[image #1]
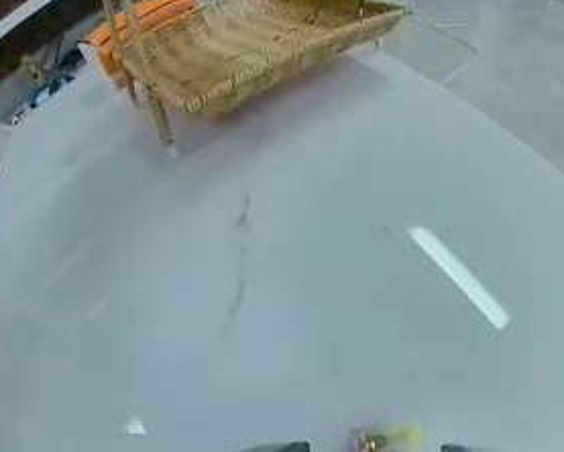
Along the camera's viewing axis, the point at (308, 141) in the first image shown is 25.0 centimeters out.
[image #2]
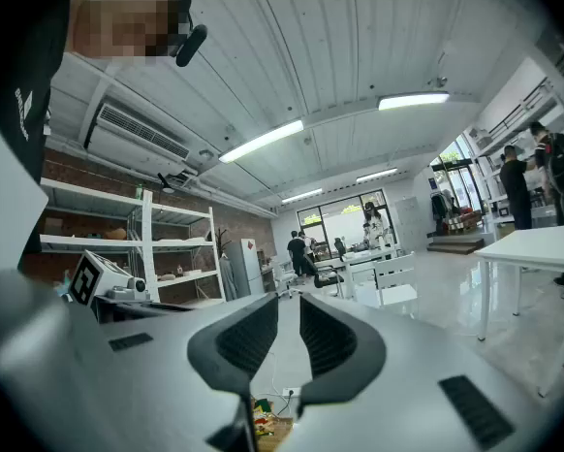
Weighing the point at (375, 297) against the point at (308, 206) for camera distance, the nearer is the point at (375, 297).
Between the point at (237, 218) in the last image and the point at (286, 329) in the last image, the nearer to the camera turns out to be the point at (286, 329) in the last image.
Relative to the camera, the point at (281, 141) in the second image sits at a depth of 229.9 centimeters.
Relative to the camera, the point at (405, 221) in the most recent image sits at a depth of 363.8 centimeters.
